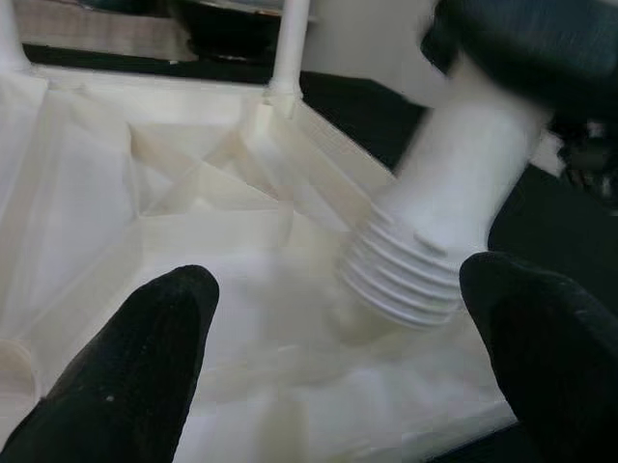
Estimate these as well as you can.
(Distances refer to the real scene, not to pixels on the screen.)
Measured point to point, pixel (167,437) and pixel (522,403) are 6.6 centimeters apart.
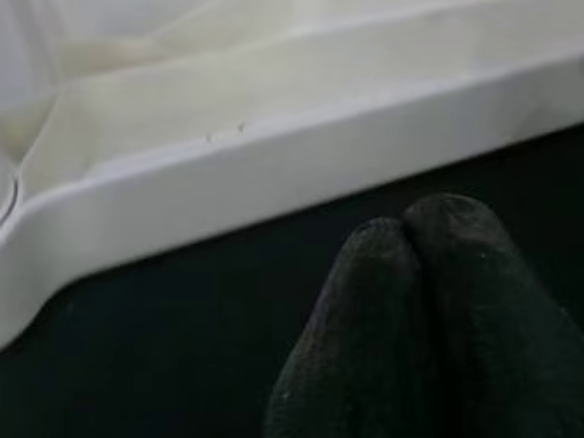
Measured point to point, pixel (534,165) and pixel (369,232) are 18.5 centimeters apart.
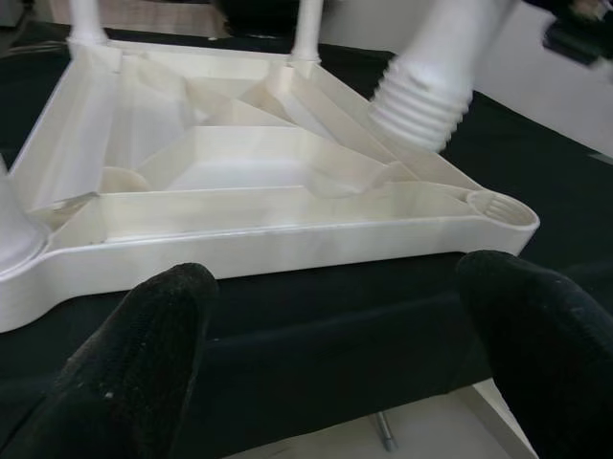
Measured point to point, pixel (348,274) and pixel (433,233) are 6.3 centimeters apart.
